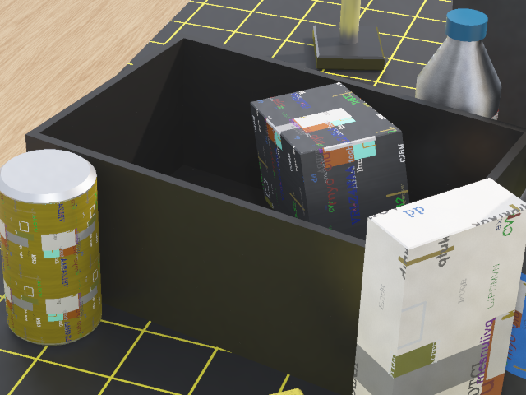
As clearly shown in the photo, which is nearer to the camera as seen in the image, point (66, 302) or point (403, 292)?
point (403, 292)

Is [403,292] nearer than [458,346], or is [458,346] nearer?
[403,292]

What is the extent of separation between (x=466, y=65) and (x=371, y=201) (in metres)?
0.155

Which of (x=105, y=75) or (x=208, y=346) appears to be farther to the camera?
(x=105, y=75)

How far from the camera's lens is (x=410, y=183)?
1005 millimetres

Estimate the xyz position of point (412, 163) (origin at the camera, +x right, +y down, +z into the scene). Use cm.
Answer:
(11.3, -2.6, 99.6)

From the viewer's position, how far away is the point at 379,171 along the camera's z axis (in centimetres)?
86.7

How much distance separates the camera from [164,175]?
2.851 ft

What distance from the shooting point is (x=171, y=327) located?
92.4cm

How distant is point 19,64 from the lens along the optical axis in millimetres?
3175

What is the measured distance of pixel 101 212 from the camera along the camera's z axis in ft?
2.975

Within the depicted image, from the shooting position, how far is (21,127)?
9.554ft

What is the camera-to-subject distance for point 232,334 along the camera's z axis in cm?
89.6

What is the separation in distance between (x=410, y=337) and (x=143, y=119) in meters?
0.365

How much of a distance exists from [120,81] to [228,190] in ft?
0.479

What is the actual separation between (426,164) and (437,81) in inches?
2.49

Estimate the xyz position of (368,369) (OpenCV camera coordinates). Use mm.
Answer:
(62, 102, 777)
